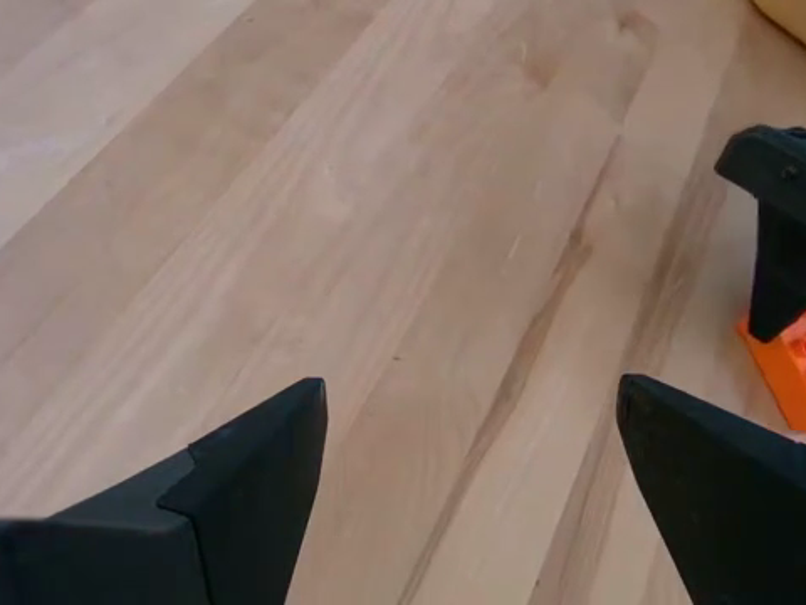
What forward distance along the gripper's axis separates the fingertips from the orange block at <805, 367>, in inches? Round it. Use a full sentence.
For the fingertips to be even with the orange block at <805, 367>, the arm must advance 6 inches.

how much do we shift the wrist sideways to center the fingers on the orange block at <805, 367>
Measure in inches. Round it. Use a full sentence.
In the left-right direction, the orange block at <805, 367> is displaced from the claw by 7 inches to the right.

